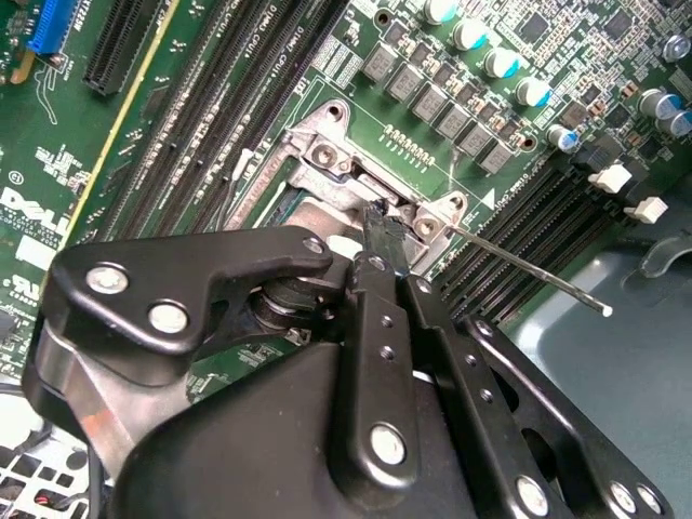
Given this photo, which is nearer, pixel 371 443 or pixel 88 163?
pixel 371 443

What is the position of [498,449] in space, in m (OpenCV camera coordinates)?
(0.026, 0.032, 0.071)

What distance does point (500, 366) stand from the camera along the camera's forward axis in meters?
0.11

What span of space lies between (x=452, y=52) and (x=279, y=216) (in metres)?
0.08

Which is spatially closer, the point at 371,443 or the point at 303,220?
the point at 371,443

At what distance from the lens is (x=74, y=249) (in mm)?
71

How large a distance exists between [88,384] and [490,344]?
0.09m

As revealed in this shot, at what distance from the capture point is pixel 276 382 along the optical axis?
0.239 ft

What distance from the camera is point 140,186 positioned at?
0.15 metres

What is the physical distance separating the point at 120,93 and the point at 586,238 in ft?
0.58

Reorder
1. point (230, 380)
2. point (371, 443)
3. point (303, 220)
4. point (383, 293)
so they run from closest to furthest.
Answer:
point (371, 443) → point (383, 293) → point (303, 220) → point (230, 380)

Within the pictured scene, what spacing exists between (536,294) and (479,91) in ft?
0.29

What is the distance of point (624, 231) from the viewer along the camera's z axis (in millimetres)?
169

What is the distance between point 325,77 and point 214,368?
5.44 inches

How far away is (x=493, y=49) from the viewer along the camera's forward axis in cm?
13.6

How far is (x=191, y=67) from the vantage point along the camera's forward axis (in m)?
0.14

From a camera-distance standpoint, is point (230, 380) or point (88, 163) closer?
point (88, 163)

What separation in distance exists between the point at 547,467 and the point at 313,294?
0.07m

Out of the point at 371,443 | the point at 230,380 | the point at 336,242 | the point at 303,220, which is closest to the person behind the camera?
the point at 371,443

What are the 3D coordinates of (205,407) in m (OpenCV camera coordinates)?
(-0.021, 0.022, 0.063)

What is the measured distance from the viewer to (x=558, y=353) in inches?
6.79

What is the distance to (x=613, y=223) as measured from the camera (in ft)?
0.54

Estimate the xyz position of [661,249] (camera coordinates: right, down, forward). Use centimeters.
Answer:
(11.3, -0.3, 15.1)
